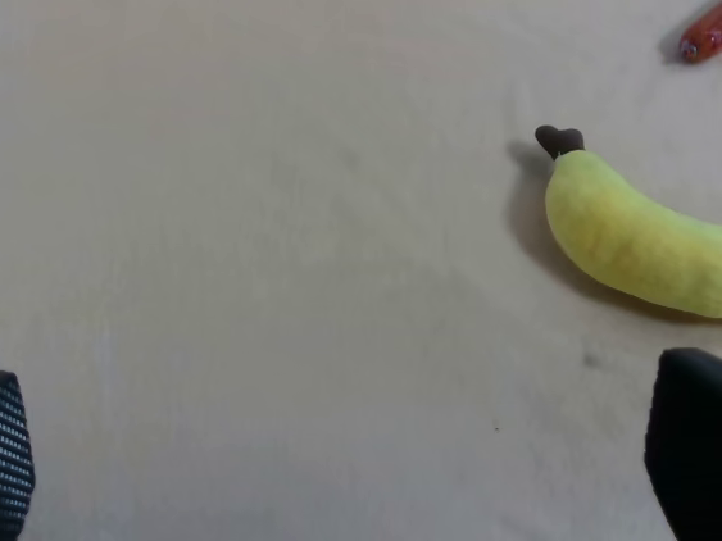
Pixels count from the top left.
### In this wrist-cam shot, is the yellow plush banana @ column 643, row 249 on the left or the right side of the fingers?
right

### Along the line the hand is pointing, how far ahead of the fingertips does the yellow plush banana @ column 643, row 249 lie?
approximately 25.4cm

